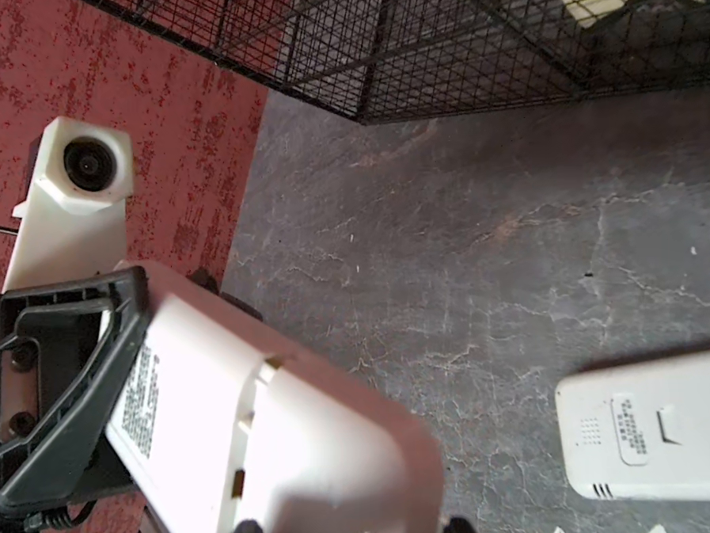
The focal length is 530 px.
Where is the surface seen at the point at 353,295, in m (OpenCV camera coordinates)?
(-0.001, 0.021, 0.443)

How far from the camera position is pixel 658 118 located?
0.276 metres

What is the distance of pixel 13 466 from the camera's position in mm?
165

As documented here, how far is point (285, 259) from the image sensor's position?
54.0 centimetres

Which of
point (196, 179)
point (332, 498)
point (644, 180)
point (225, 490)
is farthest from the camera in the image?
point (196, 179)

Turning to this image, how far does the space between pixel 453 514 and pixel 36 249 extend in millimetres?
264

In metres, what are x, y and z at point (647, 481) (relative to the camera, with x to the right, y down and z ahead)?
(0.126, 0.086, 0.236)

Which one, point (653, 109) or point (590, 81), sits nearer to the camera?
point (653, 109)

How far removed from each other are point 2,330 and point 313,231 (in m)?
0.341

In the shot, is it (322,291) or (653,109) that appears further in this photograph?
(322,291)

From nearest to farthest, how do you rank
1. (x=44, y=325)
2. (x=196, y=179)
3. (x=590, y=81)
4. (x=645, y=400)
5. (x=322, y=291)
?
(x=44, y=325)
(x=645, y=400)
(x=590, y=81)
(x=322, y=291)
(x=196, y=179)

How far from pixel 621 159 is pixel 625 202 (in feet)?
0.076

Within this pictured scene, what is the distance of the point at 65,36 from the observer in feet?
1.870

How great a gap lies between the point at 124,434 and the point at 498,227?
0.839 feet

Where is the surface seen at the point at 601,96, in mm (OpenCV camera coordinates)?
(140, -91, 302)

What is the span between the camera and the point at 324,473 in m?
0.091

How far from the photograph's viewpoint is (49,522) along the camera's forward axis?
208mm

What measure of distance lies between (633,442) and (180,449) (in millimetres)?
205

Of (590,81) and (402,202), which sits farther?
(402,202)

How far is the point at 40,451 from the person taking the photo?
15.6 centimetres

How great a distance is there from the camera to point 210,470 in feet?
0.373

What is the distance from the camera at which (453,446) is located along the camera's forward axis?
1.108 feet

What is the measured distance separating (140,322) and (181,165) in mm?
563
